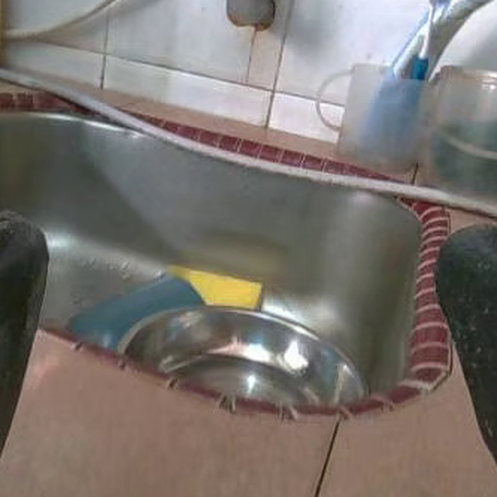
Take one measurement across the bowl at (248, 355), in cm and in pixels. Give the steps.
Real span ≈ 14.0 cm
Opposite edges: (126, 337), (358, 372)
Apparent span = √((358 − 126)² + (372 − 337)²) = 235 px
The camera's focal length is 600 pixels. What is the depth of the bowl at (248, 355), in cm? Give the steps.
Distance from the camera = focal length × real span ÷ apparent span = 600 × 14.0 ÷ 235 = 35.7 cm
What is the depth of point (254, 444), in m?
0.182
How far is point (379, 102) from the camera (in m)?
0.473
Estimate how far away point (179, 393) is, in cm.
20.1
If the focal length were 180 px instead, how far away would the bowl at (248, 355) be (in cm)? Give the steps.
Distance from the camera = focal length × real span ÷ apparent span = 180 × 14.0 ÷ 235 = 10.7 cm
